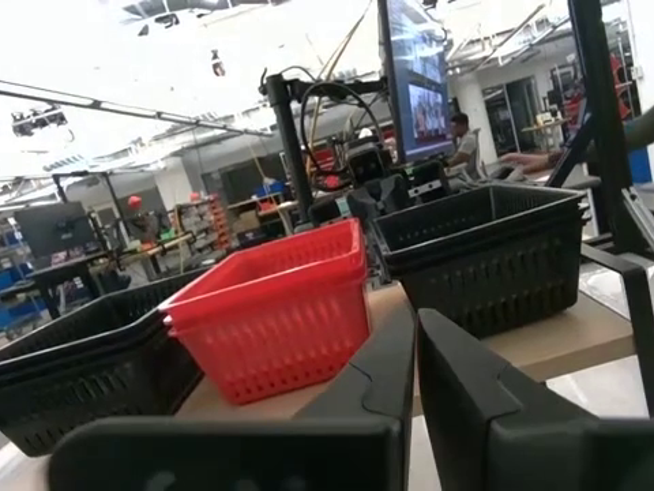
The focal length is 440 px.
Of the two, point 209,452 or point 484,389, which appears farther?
point 484,389

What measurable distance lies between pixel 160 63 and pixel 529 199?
4.149 m

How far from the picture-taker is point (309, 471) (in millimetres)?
36

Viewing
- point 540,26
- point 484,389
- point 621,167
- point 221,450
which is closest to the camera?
point 221,450

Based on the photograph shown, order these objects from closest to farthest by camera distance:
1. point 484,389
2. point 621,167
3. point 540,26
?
point 484,389, point 621,167, point 540,26

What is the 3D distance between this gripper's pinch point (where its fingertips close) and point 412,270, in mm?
150

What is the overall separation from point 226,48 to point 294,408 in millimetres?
4007

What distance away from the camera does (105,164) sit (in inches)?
166.53

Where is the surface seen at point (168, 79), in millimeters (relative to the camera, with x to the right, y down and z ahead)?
(-1333, -1405, 3904)

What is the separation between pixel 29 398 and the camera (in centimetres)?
28.2

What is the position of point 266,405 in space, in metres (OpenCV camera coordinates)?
(-0.039, 0.105, 0.294)

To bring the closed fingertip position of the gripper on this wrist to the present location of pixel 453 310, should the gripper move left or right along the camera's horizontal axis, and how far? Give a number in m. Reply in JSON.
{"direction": "right", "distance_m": 0.056}

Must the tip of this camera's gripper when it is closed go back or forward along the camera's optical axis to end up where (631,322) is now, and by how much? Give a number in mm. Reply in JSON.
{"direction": "forward", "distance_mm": 96}

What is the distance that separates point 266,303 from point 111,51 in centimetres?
425.3

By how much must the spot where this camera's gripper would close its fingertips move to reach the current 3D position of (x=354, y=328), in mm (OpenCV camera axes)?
(-4, 32, 170)

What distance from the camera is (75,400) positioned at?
284 millimetres

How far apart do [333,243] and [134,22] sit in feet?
13.388

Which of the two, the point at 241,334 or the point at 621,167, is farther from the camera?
the point at 621,167

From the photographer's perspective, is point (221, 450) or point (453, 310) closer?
point (221, 450)

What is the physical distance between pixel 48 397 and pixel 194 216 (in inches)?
160.52

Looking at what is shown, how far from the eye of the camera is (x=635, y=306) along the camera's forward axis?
199 millimetres

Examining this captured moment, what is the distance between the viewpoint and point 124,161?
4232 millimetres

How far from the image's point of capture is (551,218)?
0.241 meters

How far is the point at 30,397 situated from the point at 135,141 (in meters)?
4.289

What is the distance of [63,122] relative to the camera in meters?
4.077

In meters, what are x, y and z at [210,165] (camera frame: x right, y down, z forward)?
(-1.077, -0.746, 4.279)

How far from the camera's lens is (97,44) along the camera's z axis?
12.394ft
